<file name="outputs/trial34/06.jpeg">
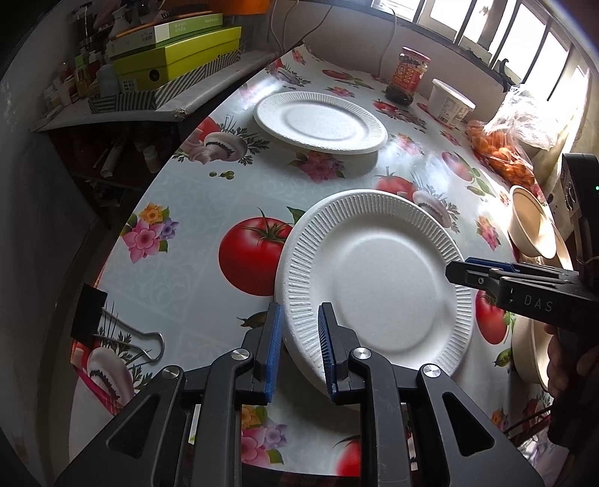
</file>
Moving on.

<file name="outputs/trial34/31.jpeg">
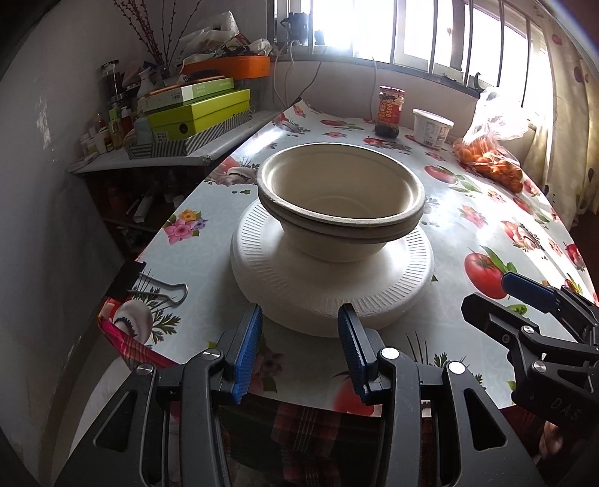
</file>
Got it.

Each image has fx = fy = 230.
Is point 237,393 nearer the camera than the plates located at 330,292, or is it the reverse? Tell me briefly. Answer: That would be point 237,393.
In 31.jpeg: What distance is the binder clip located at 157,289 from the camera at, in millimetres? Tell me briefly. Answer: 180 mm from the camera.
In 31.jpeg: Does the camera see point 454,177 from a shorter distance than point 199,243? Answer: No
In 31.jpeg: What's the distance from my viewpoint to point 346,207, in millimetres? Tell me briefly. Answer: 216 mm or so.
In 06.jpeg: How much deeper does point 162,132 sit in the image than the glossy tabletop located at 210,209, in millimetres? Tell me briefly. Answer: The gap is 345 mm.
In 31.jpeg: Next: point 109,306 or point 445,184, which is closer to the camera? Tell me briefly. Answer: Pretty sure it's point 109,306.
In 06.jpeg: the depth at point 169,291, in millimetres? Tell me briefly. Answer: That's 149 mm.
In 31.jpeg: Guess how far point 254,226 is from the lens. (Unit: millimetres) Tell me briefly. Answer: Looks like 199 mm.
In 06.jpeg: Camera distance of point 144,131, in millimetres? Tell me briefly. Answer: Its depth is about 559 mm.
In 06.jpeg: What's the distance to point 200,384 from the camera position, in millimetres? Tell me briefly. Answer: Close to 61 mm.
